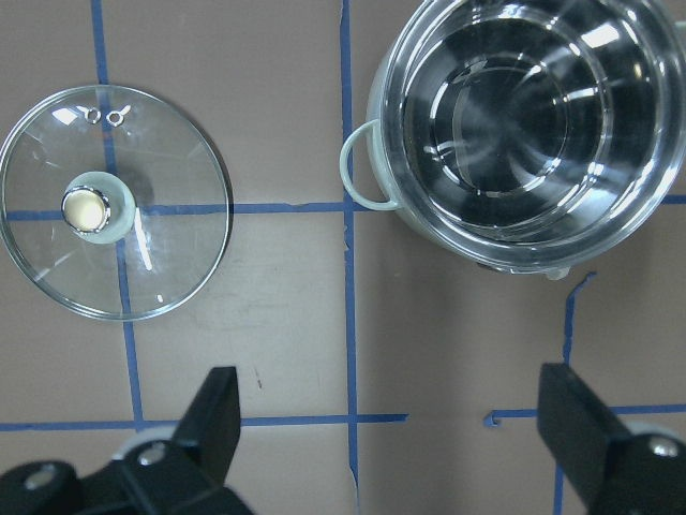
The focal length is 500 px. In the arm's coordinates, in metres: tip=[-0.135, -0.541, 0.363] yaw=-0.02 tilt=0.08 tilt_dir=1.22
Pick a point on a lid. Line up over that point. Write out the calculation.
Lid: at (115, 190)
Where the gripper would land: (362, 245)
Offset right in the image ≈ -0.231 m
Offset up in the image ≈ 0.061 m
Image right, in the arm's axes = (cos(yaw), sin(yaw)) = (cos(-0.02), sin(-0.02)) = (1.000, -0.020)
Image up, in the arm's axes = (-sin(yaw), cos(yaw)) = (0.020, 1.000)
Move = offset right * image right + offset up * image up = -0.231 * (1.000, -0.020) + 0.061 * (0.020, 1.000) = (-0.230, 0.066) m
New position = tip + move = (-0.135, -0.541) + (-0.230, 0.066) = (-0.365, -0.475) m
Distance to move = sqrt((-0.230)^2 + 0.066^2) = 0.239 m
Lined up already (within 0.02 m)? 0.239 >= 0.02, so no
